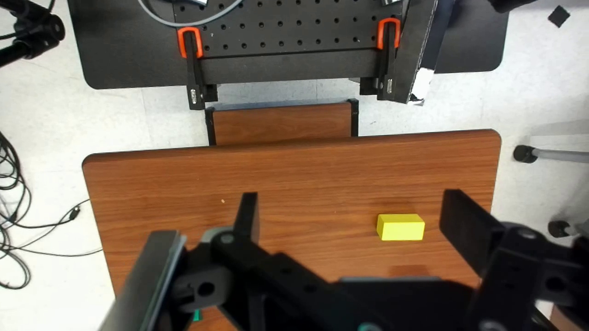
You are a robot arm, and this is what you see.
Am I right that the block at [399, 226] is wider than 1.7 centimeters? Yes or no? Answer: Yes
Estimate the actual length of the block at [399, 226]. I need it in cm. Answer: 6.7 centimeters
